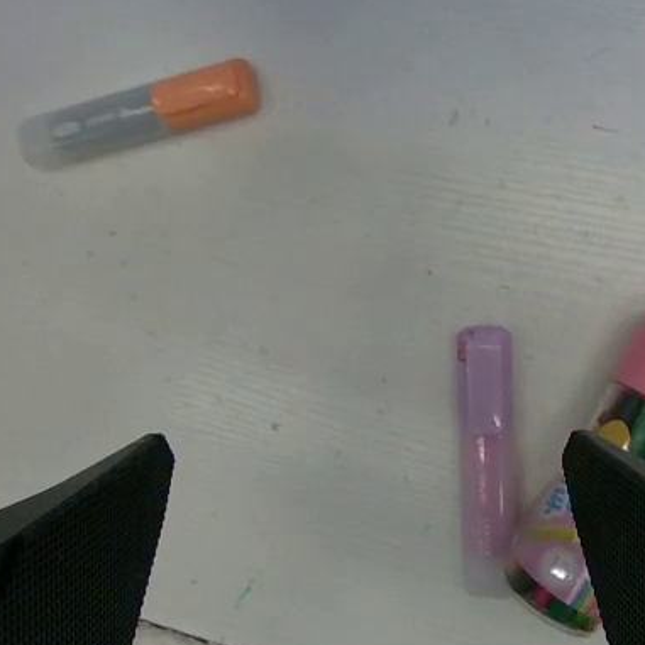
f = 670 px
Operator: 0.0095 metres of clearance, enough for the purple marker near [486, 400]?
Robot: No.
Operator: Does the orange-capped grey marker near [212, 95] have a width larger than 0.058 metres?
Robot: No.
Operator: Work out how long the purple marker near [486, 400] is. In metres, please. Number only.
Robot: 0.121
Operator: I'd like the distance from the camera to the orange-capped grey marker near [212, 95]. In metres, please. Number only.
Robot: 0.289
